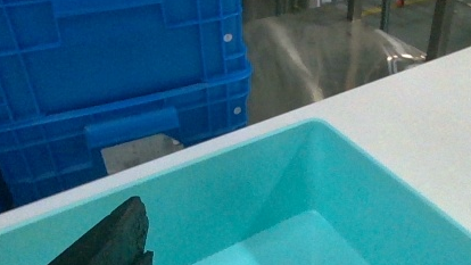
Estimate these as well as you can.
For alignment with the blue box seen at (x=424, y=207), how should the TCP move sideways and vertically in the tool frame in inches?
Answer:
3.1 inches to the right, 6.0 inches down
How far forward must the end effector still travel before its fingertips come level with the blue box seen at (x=424, y=207) in inches?
Answer:
~6.2 inches
